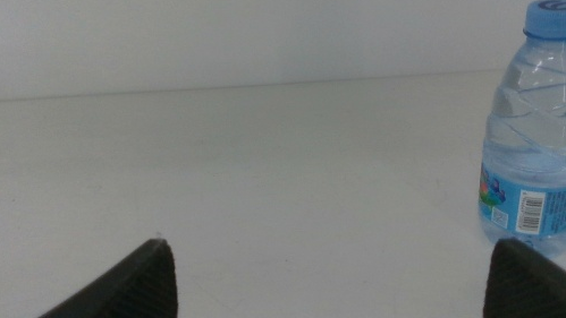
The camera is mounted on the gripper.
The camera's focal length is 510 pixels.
Measured from the camera, the spot at x=297, y=135 is 52.3 cm away.
Checking the spot at x=56, y=63 against the spot at x=556, y=222, the farther from the camera turns out to be the spot at x=56, y=63.
The depth of the spot at x=106, y=223 is 42.5 cm.
